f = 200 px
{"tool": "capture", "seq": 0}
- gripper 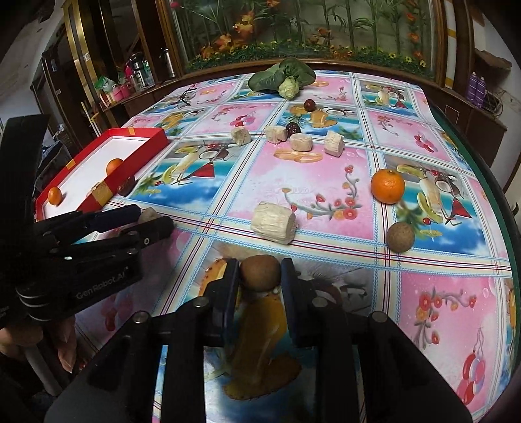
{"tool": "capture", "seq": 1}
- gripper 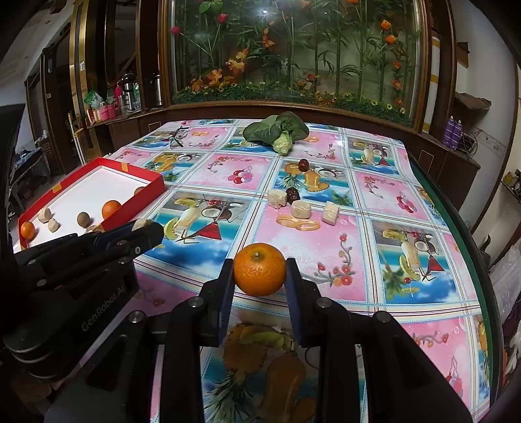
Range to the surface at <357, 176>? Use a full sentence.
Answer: The camera is separated from the surface at <357, 176> by 33.1 cm.
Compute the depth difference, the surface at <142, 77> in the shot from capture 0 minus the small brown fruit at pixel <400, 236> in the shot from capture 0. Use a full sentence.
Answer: Compared with the small brown fruit at pixel <400, 236> in the shot from capture 0, the surface at <142, 77> in the shot from capture 0 is farther from the lens by 110.1 cm.
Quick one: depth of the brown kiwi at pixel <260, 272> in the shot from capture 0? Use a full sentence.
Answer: The z-distance from the camera to the brown kiwi at pixel <260, 272> in the shot from capture 0 is 10.6 cm.
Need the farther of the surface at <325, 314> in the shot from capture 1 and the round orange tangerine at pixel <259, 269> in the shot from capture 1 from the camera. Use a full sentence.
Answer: Between the surface at <325, 314> in the shot from capture 1 and the round orange tangerine at pixel <259, 269> in the shot from capture 1, the more distant from the lens is the round orange tangerine at pixel <259, 269> in the shot from capture 1.
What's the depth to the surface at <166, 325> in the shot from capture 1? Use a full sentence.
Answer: Along the camera's viewing axis, the surface at <166, 325> in the shot from capture 1 is 6.4 cm out.
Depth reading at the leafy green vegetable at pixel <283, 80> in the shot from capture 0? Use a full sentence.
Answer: The distance between the lens and the leafy green vegetable at pixel <283, 80> in the shot from capture 0 is 31.1 cm.
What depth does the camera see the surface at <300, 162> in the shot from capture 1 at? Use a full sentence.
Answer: Relative to the camera, the surface at <300, 162> in the shot from capture 1 sits at a depth of 33.3 cm.
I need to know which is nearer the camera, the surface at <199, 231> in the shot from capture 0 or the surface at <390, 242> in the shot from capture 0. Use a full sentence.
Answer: Between the surface at <390, 242> in the shot from capture 0 and the surface at <199, 231> in the shot from capture 0, the nearer to the camera turns out to be the surface at <390, 242> in the shot from capture 0.
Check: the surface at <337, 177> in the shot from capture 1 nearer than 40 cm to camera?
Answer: yes
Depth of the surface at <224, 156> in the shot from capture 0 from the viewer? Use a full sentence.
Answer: The surface at <224, 156> in the shot from capture 0 is at a depth of 22.4 cm.
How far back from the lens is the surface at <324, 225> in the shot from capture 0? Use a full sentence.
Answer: Measured from the camera, the surface at <324, 225> in the shot from capture 0 is 14.4 cm away.
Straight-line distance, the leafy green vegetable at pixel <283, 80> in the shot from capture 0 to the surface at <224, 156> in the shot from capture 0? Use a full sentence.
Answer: The leafy green vegetable at pixel <283, 80> in the shot from capture 0 and the surface at <224, 156> in the shot from capture 0 sit about 21.9 cm from each other.
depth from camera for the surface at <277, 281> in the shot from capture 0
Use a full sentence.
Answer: The surface at <277, 281> in the shot from capture 0 sits 11.1 cm from the camera.
